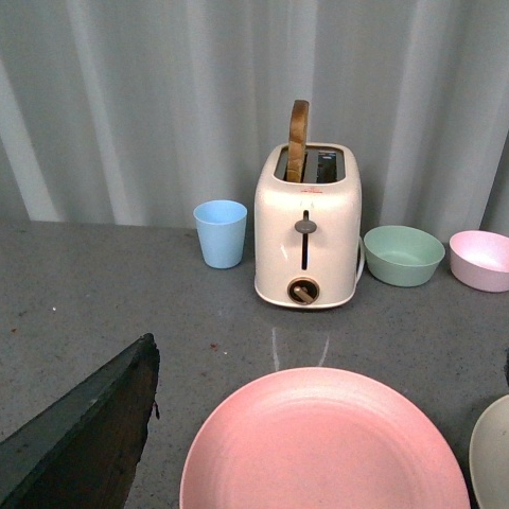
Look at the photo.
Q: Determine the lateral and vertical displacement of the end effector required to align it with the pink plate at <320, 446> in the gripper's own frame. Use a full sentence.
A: The sideways and vertical offset from the gripper's axis to the pink plate at <320, 446> is 1.7 centimetres to the right and 27.9 centimetres down.
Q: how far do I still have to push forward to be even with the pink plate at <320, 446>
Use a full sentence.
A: To be level with the pink plate at <320, 446>, the gripper must still advance 17.8 centimetres.
